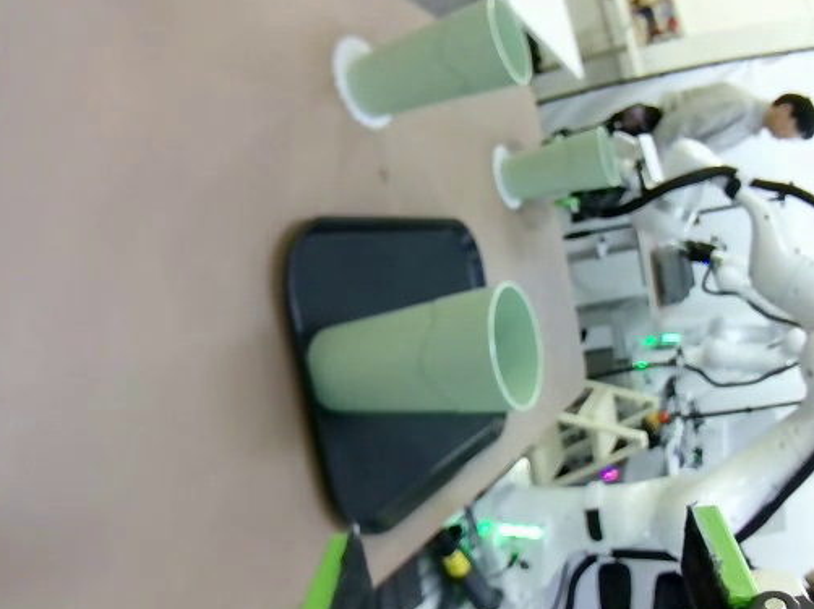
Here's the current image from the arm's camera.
Prompt: I need the width of the cup at x=453, y=353.
Response: 7.3 centimetres

Prompt: Is the cup at x=453, y=353 or the white coaster at x=349, y=47 the nearer one?
Response: The cup

Prompt: How far does the camera sit from the black tray?
Response: 50.3 centimetres

